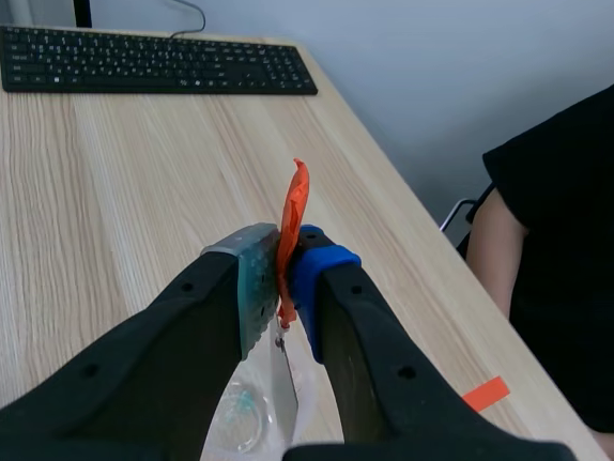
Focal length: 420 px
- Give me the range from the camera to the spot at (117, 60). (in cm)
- approximately 57.2 cm
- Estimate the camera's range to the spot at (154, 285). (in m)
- approximately 0.405 m
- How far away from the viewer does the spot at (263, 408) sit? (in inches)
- approximately 14.2 in
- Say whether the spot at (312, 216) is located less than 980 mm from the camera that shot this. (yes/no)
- yes
